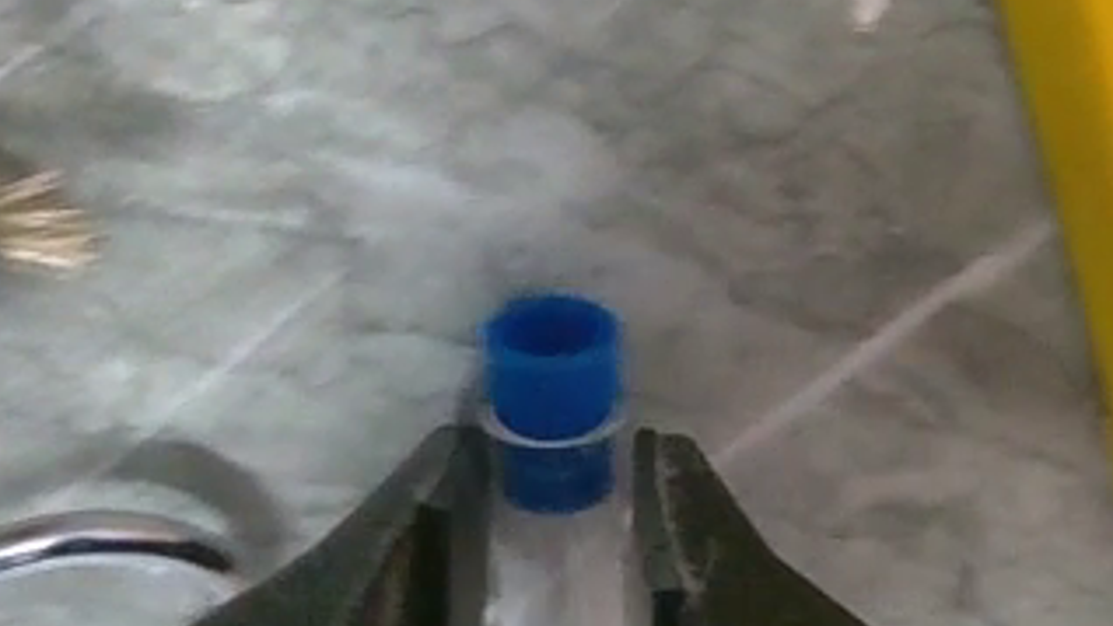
The maximum extent of the blue cap is roughly 0.9 in.
The blue cap appears at a camera distance of 5.7 in.
The width of the blue cap is 0.5 in.
